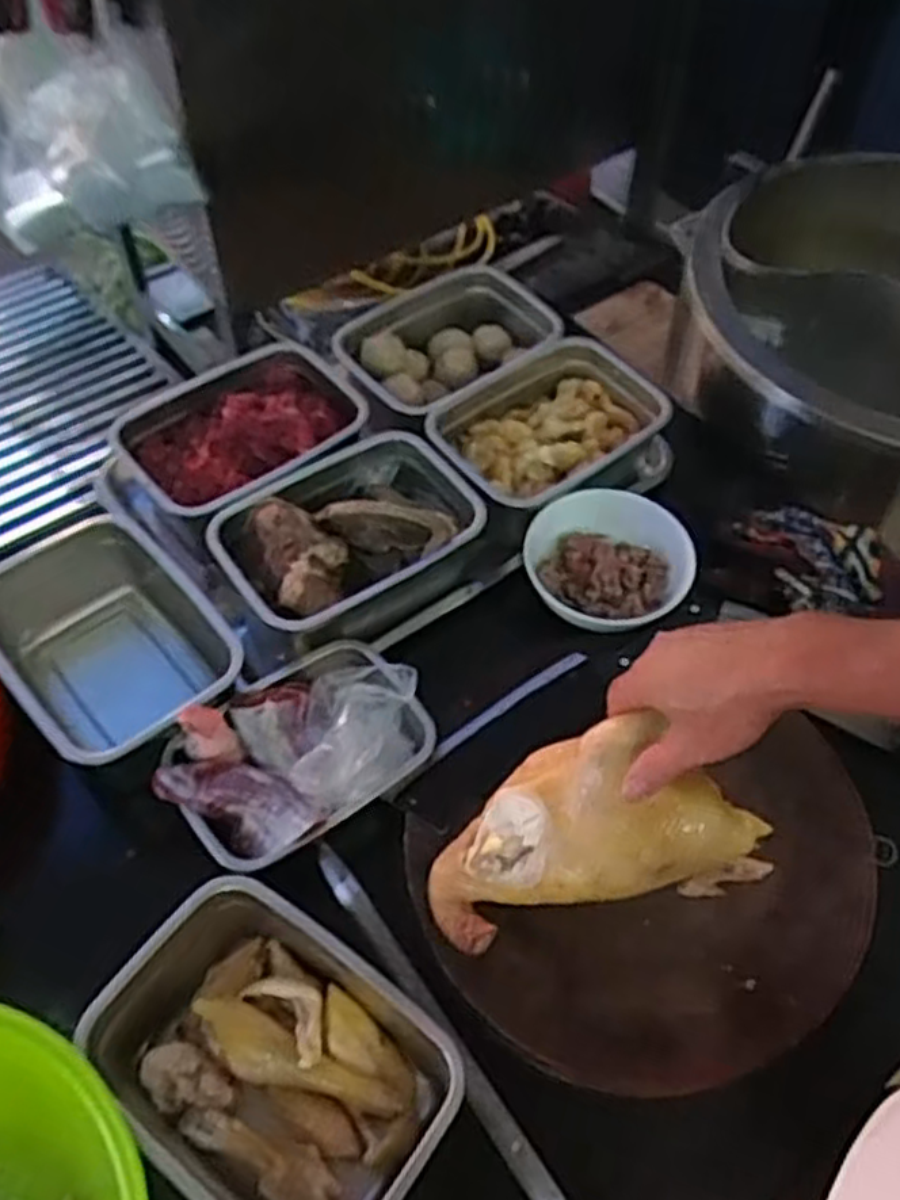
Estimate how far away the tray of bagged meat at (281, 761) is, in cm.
71.5
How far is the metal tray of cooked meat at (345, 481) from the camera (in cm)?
81.6
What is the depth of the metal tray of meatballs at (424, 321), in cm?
97.3
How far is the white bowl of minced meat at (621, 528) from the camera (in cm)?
83.4
